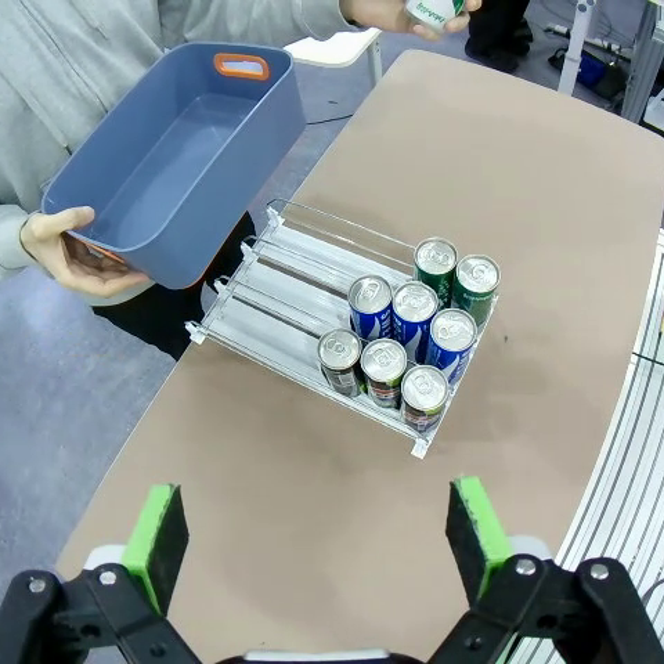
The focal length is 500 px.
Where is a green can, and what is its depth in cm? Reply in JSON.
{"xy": [476, 277], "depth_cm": 55.0}
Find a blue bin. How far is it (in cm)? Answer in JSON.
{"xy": [179, 159], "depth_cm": 57.1}
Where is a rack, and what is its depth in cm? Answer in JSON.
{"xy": [270, 314], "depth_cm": 72.6}
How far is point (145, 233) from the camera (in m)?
0.54
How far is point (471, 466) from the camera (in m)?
0.60
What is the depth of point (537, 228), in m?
0.72
